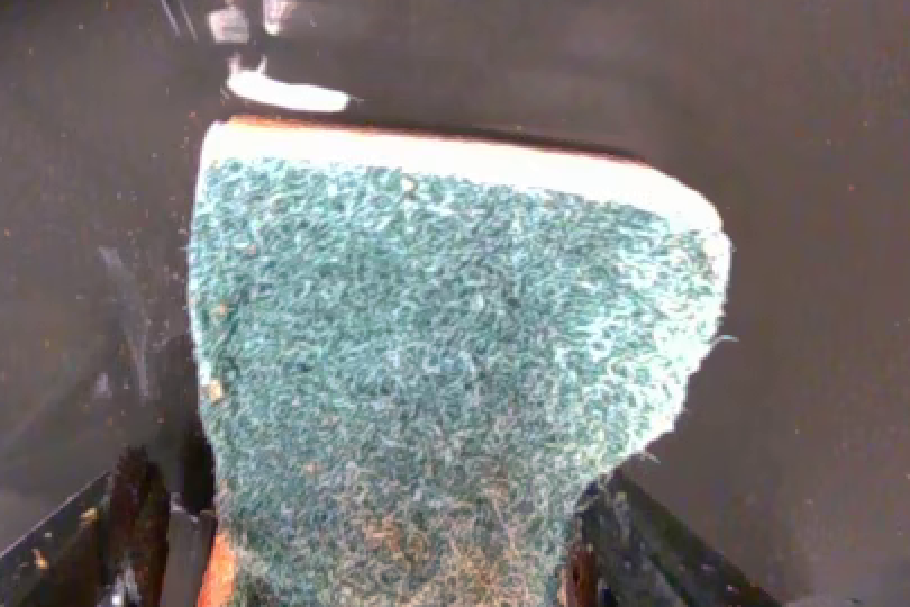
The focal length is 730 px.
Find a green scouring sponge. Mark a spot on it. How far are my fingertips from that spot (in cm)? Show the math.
Where the fingertips would meet: pixel (358, 497), depth ~ 9.5 cm
Green scouring sponge: pixel (457, 291), depth ~ 7.6 cm
Ahead = object depth - fingertip depth = 7.6 - 9.5 = -1.9 cm
Right of the fingertips ~ 1.0 cm
Down from the fingertips ~ -2.8 cm
Total distance = sqrt(ahead**2 + right**2 + down**2) = sqrt((-1.9)**2 + 1.0**2 + (-2.8)**2) = 3.5 cm
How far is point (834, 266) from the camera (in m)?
0.113
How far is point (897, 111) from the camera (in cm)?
10.9
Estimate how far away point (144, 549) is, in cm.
8.6
